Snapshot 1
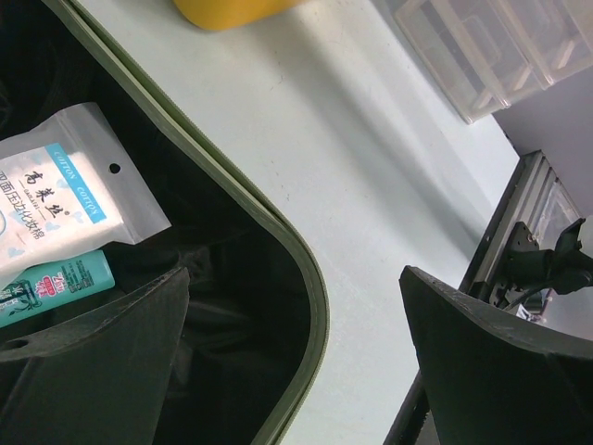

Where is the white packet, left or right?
Left.
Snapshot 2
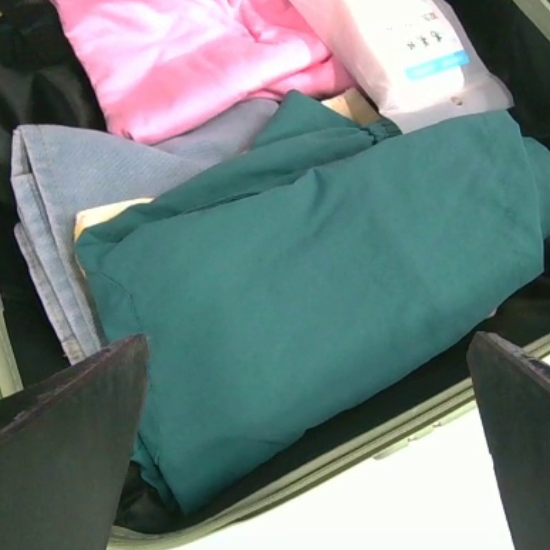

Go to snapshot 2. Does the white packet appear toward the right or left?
Right.
